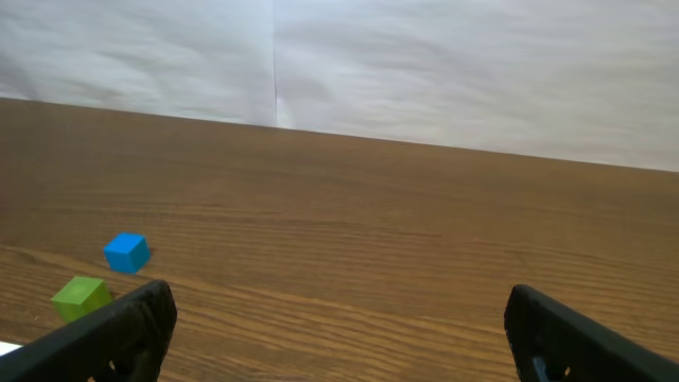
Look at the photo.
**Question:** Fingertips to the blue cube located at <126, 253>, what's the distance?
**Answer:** 29.6 cm

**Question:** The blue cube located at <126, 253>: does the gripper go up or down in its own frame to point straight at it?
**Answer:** down

